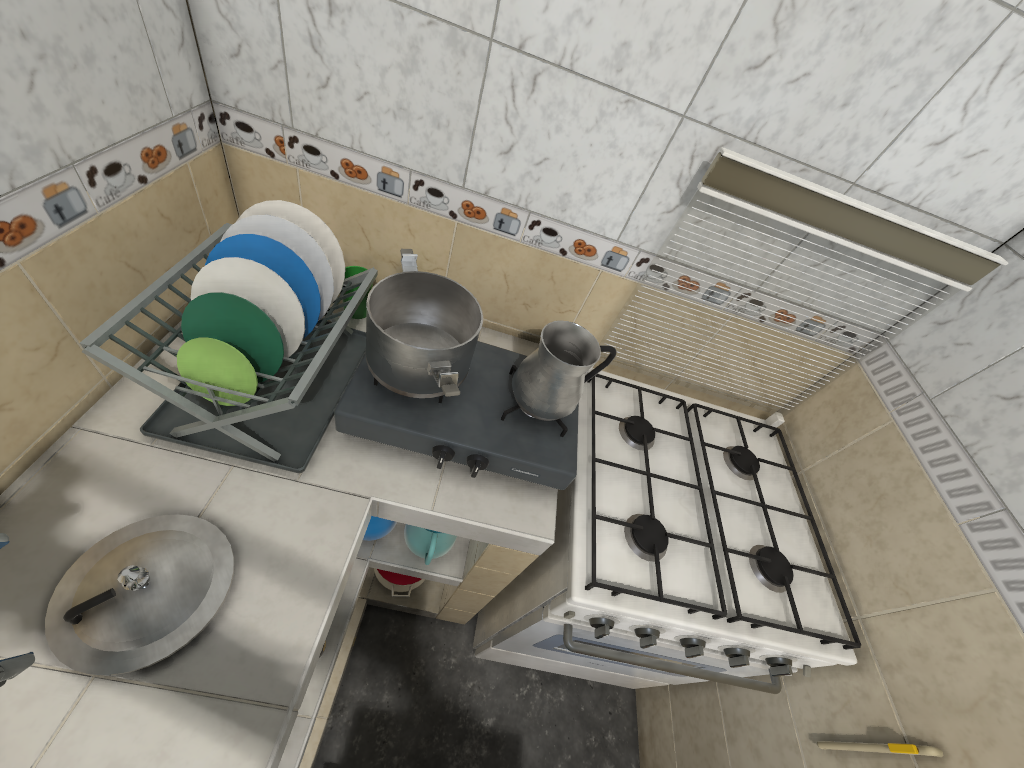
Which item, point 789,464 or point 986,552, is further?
point 789,464

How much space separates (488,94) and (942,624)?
1.198 metres

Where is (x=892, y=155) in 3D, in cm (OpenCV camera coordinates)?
(64.2, -38.5, 68.8)

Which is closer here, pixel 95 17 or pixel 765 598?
pixel 95 17

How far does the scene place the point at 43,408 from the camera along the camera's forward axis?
0.616 m

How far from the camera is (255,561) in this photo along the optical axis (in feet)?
2.043

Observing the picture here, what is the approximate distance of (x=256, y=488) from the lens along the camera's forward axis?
687 millimetres

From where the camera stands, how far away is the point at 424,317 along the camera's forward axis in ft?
2.742

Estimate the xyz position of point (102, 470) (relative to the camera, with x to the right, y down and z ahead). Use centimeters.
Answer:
(-64.4, 13.6, 64.1)

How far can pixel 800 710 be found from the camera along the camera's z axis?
0.889m

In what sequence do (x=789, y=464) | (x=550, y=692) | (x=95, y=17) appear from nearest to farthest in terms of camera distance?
1. (x=95, y=17)
2. (x=789, y=464)
3. (x=550, y=692)

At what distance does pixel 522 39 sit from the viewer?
638 mm

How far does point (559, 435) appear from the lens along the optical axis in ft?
2.678

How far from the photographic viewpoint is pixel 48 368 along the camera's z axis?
60.6cm

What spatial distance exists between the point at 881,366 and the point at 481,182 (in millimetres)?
978

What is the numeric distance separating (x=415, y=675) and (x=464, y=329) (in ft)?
3.880

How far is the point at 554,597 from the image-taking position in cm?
79.5

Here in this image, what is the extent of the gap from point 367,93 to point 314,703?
117.1 centimetres

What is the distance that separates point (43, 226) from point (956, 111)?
1.338 metres

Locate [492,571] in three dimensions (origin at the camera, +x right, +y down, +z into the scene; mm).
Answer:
(-45, 437, 950)

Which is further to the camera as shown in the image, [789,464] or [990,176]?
[789,464]

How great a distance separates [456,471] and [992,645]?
2.977 feet

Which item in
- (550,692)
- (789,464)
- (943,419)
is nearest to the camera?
(943,419)
